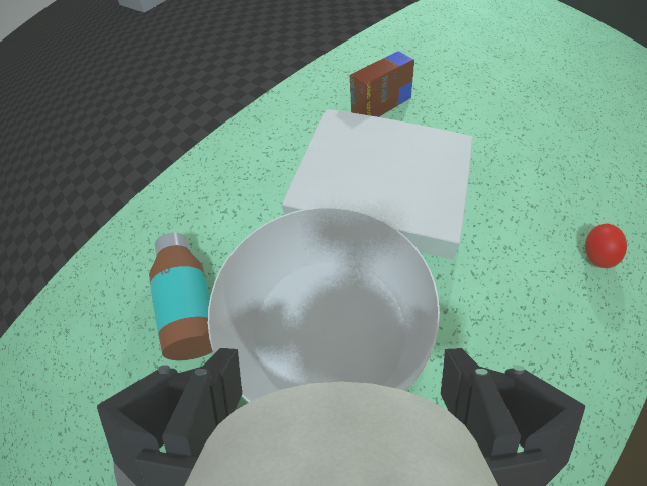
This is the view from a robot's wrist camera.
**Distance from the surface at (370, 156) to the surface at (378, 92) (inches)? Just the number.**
3

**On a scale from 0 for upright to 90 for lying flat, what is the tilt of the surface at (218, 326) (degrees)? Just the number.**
5

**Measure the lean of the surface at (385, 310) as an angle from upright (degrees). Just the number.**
90

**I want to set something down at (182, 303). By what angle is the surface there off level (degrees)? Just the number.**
21

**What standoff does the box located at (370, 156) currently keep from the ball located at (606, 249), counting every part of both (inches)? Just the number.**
5

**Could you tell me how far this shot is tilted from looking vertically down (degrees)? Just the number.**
30

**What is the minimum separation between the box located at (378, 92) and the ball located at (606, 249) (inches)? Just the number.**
9

